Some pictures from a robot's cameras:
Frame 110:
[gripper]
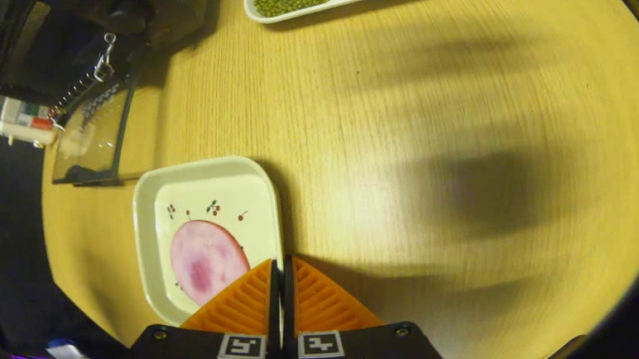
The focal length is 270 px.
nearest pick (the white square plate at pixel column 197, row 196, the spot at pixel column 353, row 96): The spot at pixel column 353, row 96.
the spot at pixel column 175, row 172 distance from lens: 17.1 cm.
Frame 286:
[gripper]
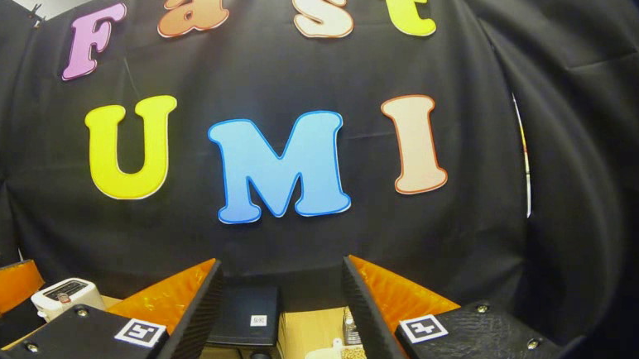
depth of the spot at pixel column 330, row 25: 69.3 cm.
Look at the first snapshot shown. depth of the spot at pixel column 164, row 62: 21.7 cm.
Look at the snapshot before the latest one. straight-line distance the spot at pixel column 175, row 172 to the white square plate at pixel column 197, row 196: 2.6 cm.
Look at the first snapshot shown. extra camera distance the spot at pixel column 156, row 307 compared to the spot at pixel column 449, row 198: 4.5 cm.
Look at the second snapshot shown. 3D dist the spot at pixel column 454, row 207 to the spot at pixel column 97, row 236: 108.9 cm.
